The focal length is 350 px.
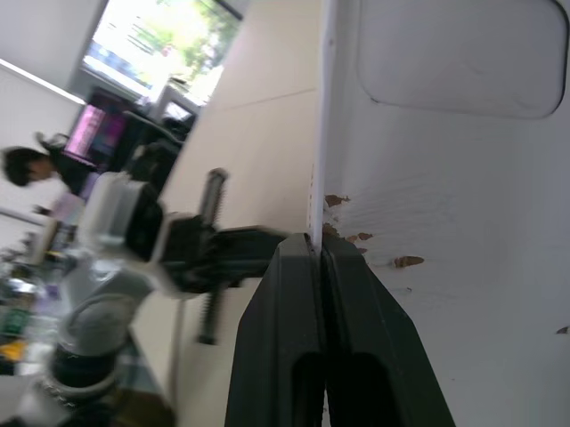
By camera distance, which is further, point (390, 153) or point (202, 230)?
point (202, 230)

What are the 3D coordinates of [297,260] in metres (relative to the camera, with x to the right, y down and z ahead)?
(0.004, 0.010, 0.075)

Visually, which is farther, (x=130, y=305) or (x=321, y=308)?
(x=130, y=305)

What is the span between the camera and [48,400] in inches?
11.70

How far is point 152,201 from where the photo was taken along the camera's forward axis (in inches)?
8.40

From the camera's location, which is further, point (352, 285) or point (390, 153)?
point (390, 153)

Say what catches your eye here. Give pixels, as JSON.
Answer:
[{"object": "person", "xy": [21, 169]}]

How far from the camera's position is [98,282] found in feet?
0.90

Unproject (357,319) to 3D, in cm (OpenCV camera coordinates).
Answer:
(1.4, 1.9, 6.3)

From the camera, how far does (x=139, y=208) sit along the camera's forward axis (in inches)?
7.88

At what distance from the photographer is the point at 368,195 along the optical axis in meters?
0.12

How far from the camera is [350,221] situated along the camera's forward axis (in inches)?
4.52

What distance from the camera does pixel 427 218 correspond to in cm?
11.8

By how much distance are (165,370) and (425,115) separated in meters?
0.41

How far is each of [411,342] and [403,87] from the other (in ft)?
0.34

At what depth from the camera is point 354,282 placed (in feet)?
0.23

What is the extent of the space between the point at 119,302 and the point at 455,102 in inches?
10.86

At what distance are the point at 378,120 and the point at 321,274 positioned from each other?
7.4 centimetres
